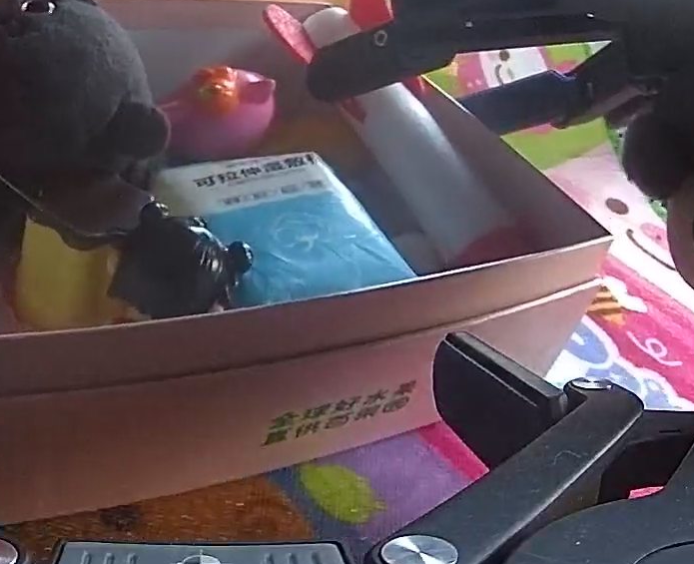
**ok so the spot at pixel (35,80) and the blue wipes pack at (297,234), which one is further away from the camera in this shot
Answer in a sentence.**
The blue wipes pack at (297,234) is deeper.

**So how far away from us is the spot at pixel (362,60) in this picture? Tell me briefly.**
About 220 millimeters.

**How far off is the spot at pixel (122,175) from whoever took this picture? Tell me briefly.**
Depth: 202 millimeters.

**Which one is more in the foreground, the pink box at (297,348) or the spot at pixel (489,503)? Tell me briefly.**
The spot at pixel (489,503), by the look of it.

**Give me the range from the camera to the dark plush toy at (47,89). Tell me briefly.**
Looks like 195 millimeters.

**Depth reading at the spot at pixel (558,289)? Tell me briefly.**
About 214 millimeters.

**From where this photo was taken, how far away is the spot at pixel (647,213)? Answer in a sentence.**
It's about 467 millimeters away.

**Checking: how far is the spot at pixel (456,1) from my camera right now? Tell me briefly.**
181 millimeters.

